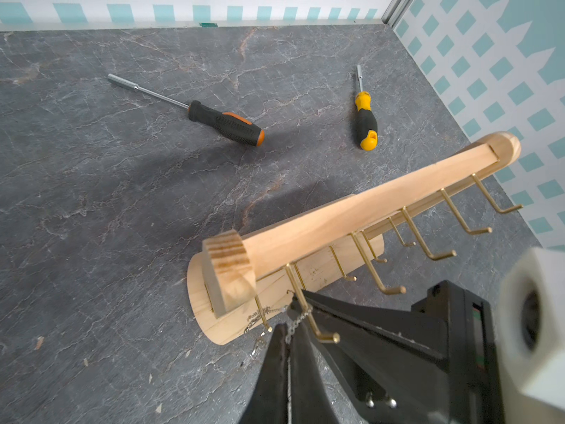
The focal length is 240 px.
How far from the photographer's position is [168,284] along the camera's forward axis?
0.244m

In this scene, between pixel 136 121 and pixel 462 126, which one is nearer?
pixel 136 121

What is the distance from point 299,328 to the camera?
0.092 metres

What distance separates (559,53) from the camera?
394mm

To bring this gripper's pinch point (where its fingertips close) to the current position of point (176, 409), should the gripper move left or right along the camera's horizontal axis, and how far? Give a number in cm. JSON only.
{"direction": "left", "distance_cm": 9.5}

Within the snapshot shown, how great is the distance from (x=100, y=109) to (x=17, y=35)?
0.406ft

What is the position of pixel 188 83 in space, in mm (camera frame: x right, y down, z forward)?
(-133, -170, 334)

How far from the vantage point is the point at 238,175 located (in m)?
0.310

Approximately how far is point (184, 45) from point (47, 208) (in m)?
0.273

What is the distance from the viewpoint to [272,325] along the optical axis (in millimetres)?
260

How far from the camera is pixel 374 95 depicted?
457 mm

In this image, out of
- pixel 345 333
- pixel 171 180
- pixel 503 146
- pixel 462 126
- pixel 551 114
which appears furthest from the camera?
pixel 462 126

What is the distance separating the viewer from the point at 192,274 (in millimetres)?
250

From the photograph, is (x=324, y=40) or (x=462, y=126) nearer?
(x=324, y=40)

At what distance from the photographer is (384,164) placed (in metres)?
0.397

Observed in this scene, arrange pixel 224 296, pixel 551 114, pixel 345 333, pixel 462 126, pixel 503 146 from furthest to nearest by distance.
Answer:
pixel 462 126 > pixel 551 114 > pixel 503 146 > pixel 345 333 > pixel 224 296

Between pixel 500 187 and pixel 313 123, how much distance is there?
1.397 ft

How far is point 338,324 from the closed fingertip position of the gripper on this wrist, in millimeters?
45

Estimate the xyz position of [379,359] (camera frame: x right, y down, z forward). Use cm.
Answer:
(4.8, 6.8, 11.7)

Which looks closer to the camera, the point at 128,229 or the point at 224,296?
the point at 224,296

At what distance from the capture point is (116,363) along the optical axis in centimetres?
21.2

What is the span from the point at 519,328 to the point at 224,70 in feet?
1.340

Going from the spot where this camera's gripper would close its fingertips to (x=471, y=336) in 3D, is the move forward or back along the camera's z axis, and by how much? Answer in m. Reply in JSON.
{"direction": "forward", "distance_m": 0.026}

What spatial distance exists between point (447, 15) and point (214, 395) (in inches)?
30.73

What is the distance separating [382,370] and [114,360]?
223mm

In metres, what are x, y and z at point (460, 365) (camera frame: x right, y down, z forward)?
(0.085, 0.069, 0.112)

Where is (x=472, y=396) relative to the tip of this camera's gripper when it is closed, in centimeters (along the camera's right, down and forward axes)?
(8.2, 2.9, 0.9)
